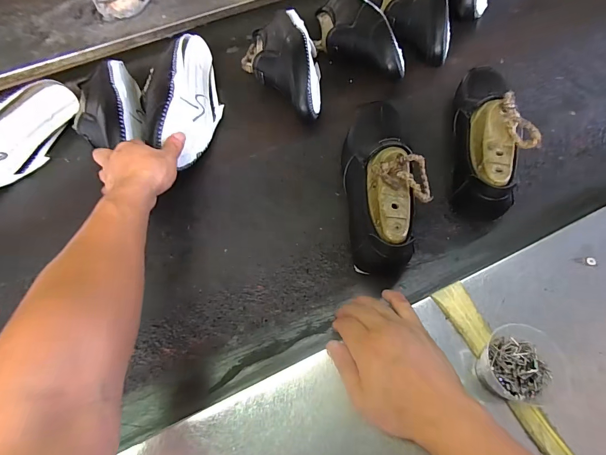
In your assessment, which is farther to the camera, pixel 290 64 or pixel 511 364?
pixel 290 64

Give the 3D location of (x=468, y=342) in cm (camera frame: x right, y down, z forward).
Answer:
(16.5, 11.4, 33.5)

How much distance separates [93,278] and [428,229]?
1.257ft

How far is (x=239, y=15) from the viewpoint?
734 millimetres

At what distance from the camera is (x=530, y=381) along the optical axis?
0.293 meters

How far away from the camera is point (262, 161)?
526 mm

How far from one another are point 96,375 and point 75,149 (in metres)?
0.476

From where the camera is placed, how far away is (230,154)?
530 mm

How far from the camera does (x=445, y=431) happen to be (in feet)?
0.853

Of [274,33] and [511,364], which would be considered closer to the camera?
[511,364]

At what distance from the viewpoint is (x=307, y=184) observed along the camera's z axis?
0.499 m

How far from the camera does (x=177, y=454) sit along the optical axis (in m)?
0.304

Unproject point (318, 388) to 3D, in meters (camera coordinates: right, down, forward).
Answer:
(0.015, 0.153, 0.322)

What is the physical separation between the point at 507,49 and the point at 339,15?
31.7 centimetres

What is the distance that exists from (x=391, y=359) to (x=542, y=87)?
550 mm

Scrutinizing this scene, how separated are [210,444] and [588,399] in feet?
1.137

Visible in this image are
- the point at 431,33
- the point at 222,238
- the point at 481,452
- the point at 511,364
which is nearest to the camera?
the point at 481,452

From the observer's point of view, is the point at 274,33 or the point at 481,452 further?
the point at 274,33

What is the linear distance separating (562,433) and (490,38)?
66.6 centimetres

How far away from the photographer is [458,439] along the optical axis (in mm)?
256

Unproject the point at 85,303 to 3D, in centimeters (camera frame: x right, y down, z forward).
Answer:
(-16.4, 5.7, 25.3)

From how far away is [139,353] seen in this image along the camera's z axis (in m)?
0.387

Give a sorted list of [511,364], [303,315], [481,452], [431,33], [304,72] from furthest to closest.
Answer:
[431,33], [304,72], [303,315], [511,364], [481,452]
